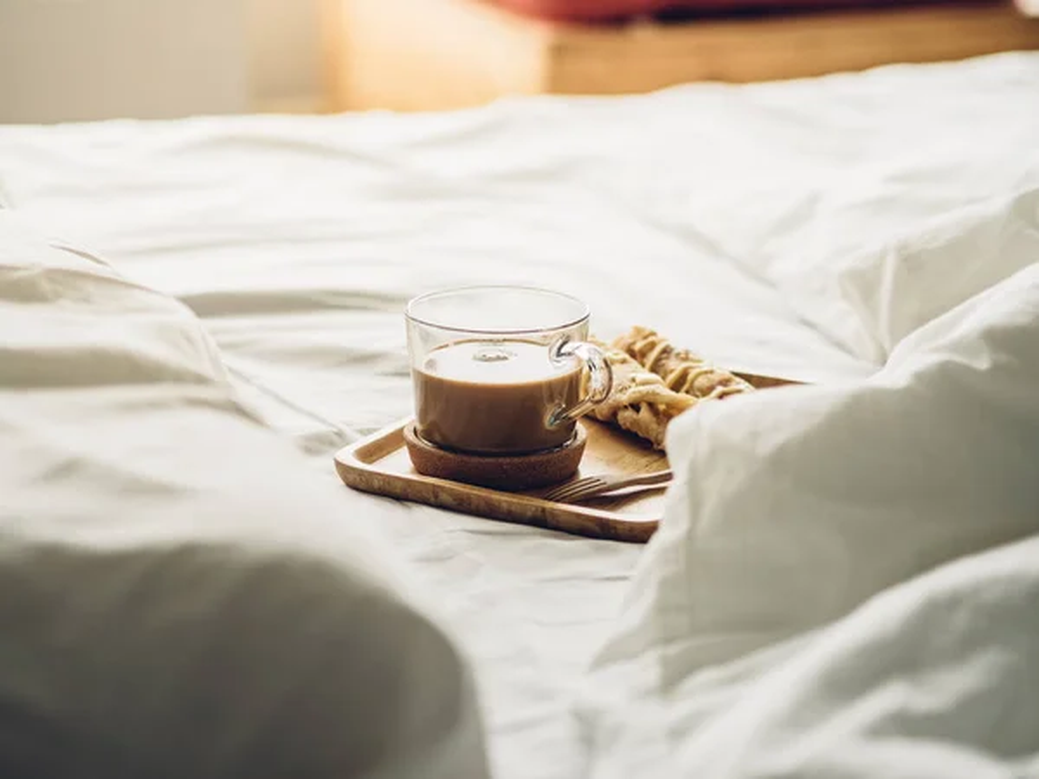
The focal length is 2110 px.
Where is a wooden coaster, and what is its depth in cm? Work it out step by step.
Pixel: (497, 464)
Edge pixels: (411, 459), (577, 466)
Apparent size = sqrt((577 - 411)**2 + (466 - 459)**2) = 166 px
True size ~ 8.3 cm
Distance = focal length * true size / apparent size = 2110 * 8.3 / 166 = 105.5 cm
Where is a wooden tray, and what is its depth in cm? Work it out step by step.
Pixel: (516, 508)
Edge pixels: (336, 469), (662, 497)
Apparent size = sqrt((662 - 336)**2 + (497 - 469)**2) = 327 px
True size ~ 16.4 cm
Distance = focal length * true size / apparent size = 2110 * 16.4 / 327 = 105.8 cm
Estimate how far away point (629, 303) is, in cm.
138.6
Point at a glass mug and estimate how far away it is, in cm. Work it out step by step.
Pixel: (503, 369)
Edge pixels: (411, 360), (612, 378)
Apparent size = sqrt((612 - 411)**2 + (378 - 360)**2) = 202 px
True size ~ 10.1 cm
Distance = focal length * true size / apparent size = 2110 * 10.1 / 202 = 105.5 cm
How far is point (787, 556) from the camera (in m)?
0.88
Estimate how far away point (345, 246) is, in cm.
151.9
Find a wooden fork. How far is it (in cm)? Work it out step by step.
Pixel: (603, 487)
Edge pixels: (542, 495), (671, 475)
Apparent size = sqrt((671 - 542)**2 + (495 - 475)**2) = 131 px
True size ~ 6.5 cm
Distance = focal length * true size / apparent size = 2110 * 6.5 / 131 = 104.7 cm
